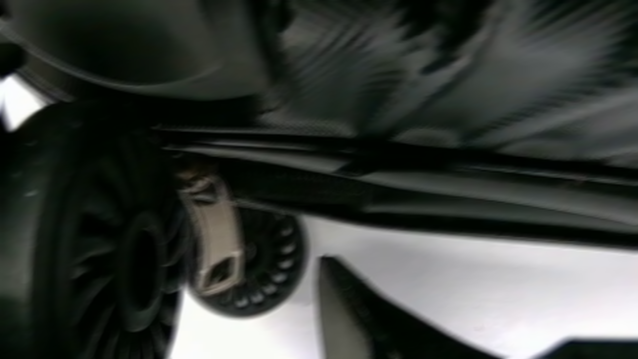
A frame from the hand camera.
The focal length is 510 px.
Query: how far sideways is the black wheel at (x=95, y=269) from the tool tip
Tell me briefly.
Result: Looks like 1.8 centimetres to the left.
